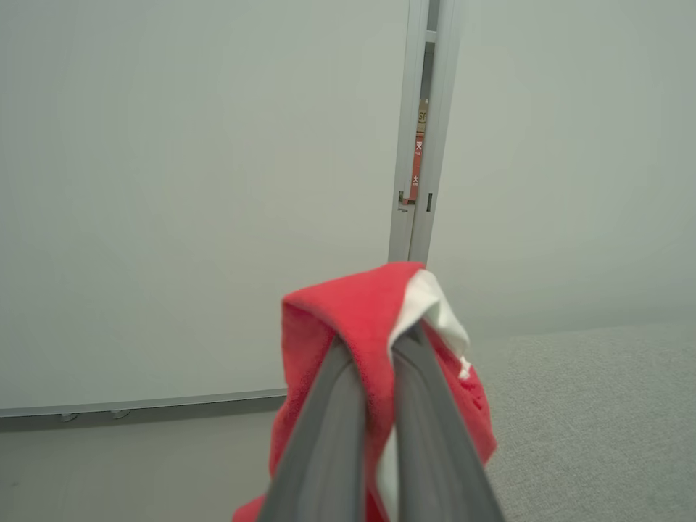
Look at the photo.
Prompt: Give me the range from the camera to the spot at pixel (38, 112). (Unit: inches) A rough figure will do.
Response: 18 in.

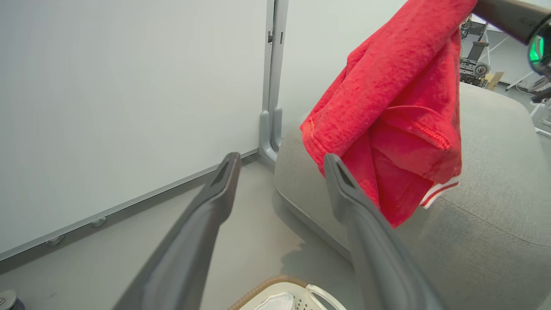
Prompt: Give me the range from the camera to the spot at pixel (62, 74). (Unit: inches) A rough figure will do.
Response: 14 in.

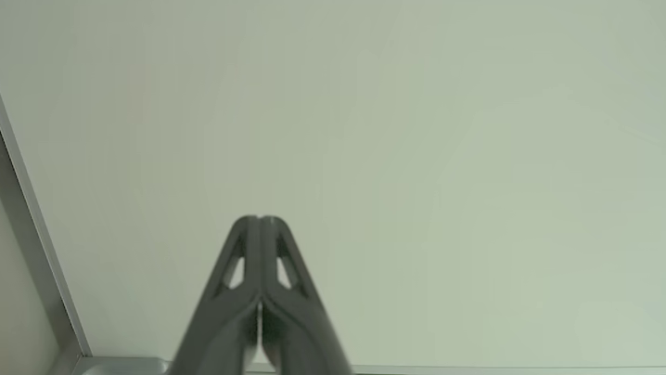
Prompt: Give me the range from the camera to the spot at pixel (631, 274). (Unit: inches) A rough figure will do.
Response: 31 in.

